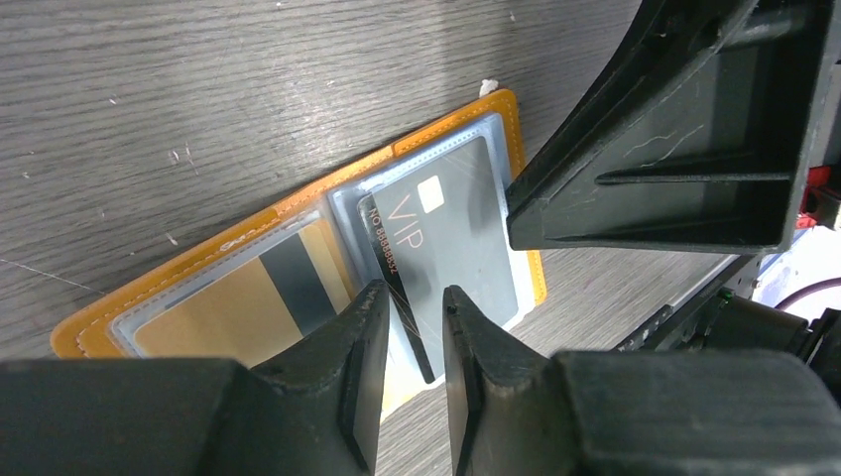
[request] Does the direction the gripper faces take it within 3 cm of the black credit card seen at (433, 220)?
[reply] yep
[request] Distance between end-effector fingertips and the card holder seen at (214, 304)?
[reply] about 6.4 cm
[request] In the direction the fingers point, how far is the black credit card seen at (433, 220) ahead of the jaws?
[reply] about 1.9 cm
